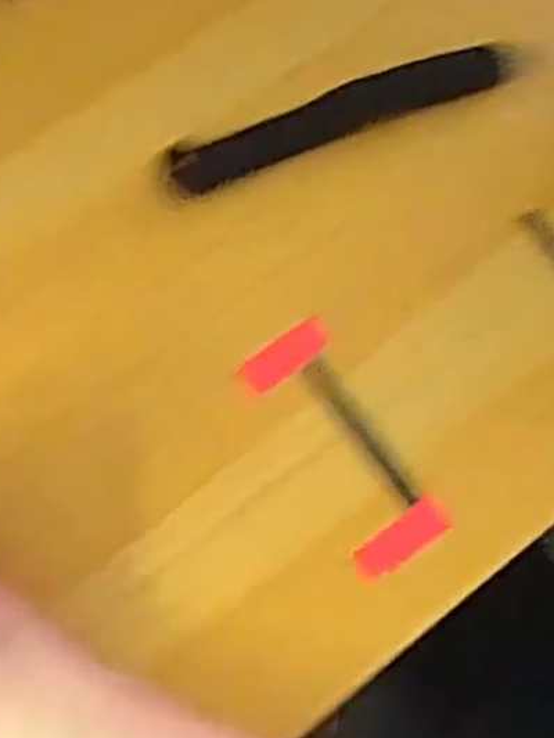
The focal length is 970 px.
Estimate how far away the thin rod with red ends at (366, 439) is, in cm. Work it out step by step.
Edges: (269, 342), (415, 557)
True size ≈ 12.7 cm
Size in pixels = sqrt((415 - 269)^2 + (557 - 342)^2) = 260 px
Depth = focal length * true size / size in pixels = 970 * 12.7 / 260 = 47.4 cm
